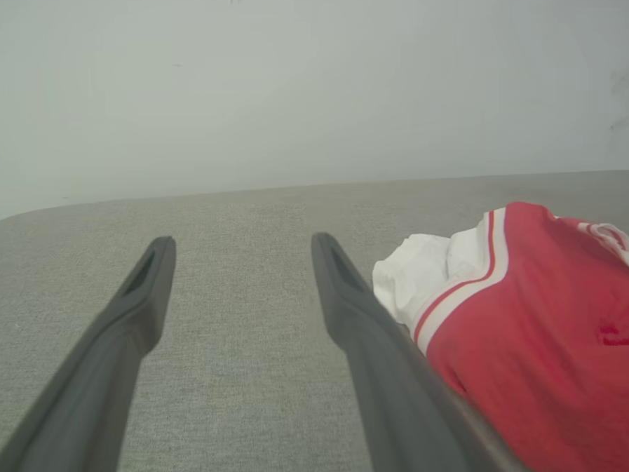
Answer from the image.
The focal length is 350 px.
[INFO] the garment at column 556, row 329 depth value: 202 millimeters.
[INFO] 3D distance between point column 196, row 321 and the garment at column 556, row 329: 228 millimeters.
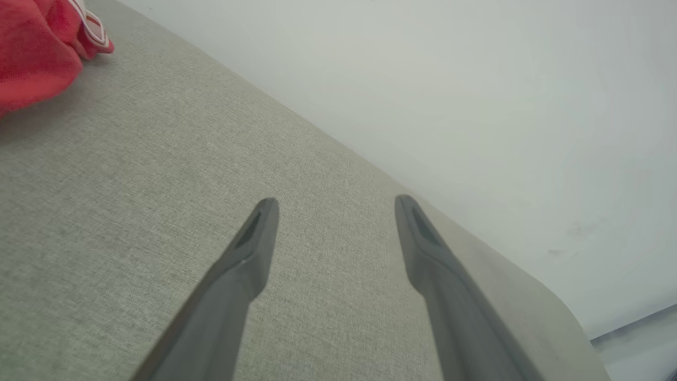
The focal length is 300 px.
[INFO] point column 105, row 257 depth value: 176 millimeters.
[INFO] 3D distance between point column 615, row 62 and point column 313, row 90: 594 millimeters.
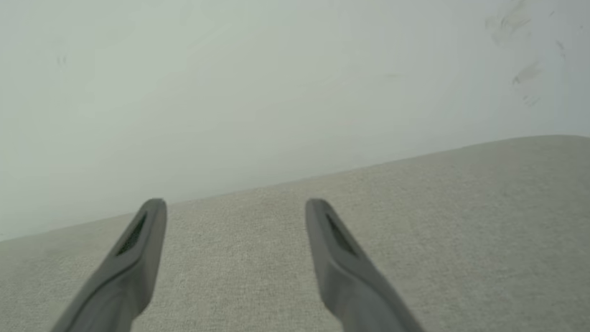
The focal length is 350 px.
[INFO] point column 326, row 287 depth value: 86 millimeters.
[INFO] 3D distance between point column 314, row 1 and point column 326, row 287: 564 millimeters.
